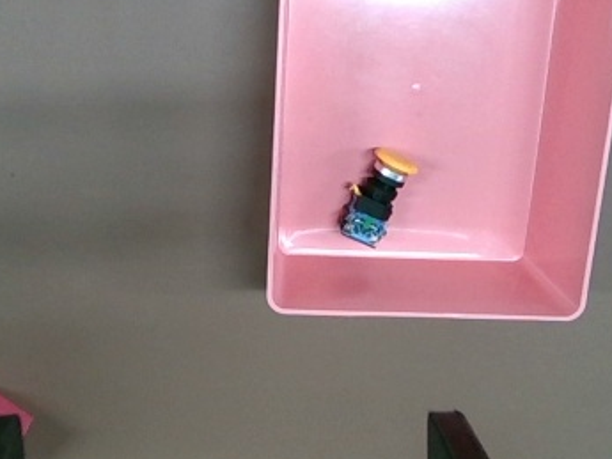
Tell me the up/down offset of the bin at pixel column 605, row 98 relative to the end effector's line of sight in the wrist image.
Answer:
7.5 centimeters up.
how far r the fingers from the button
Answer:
Approx. 42.0 centimeters.
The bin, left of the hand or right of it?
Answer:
Right.
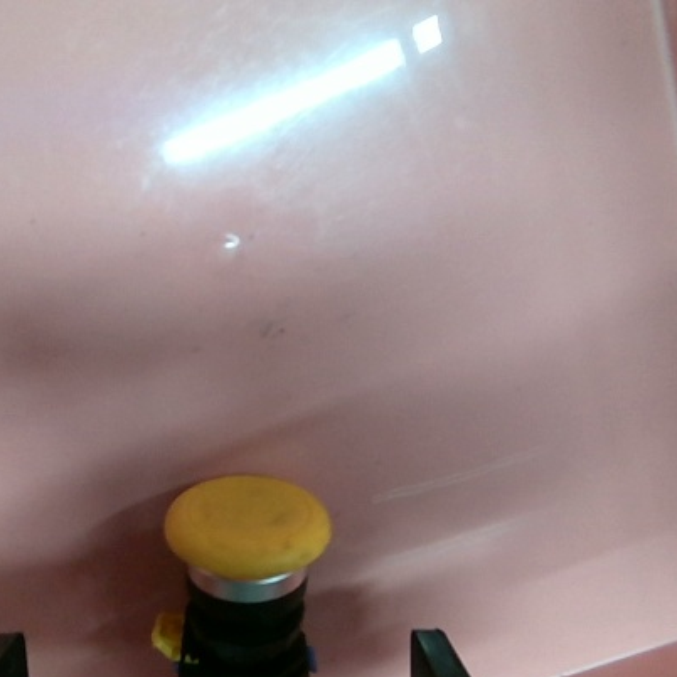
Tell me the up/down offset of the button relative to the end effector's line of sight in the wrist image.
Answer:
0.7 centimeters up.
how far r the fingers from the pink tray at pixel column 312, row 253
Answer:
Approx. 10.0 centimeters.
